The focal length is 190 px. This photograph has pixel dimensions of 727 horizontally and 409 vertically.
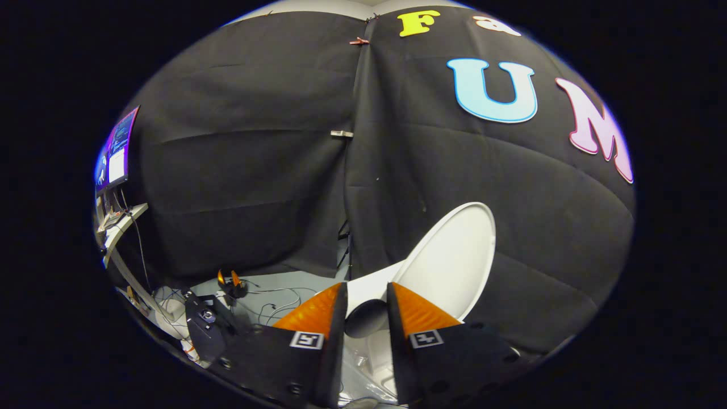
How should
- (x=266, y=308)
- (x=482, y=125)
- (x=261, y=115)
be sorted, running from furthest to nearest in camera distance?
(x=266, y=308)
(x=261, y=115)
(x=482, y=125)

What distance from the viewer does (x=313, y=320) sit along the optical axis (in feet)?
0.279

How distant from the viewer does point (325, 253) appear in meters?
1.158

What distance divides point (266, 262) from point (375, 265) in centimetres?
68.7

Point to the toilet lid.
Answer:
(451, 255)

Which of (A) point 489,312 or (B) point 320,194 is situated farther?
(B) point 320,194

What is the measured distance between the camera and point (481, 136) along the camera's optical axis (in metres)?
0.501

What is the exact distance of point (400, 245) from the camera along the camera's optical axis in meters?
0.940

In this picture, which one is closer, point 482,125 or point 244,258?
point 482,125

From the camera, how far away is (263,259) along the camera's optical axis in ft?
3.132

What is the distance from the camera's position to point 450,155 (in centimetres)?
62.0

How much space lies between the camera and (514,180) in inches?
17.76

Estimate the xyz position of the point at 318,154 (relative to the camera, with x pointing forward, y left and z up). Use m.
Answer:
(0.835, 0.234, 0.317)

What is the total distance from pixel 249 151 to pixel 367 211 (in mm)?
698

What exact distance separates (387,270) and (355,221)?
64.7 cm

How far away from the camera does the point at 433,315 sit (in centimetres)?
9.0

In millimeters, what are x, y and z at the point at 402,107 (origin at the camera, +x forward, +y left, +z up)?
(728, -164, 555)

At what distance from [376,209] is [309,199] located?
0.369 m
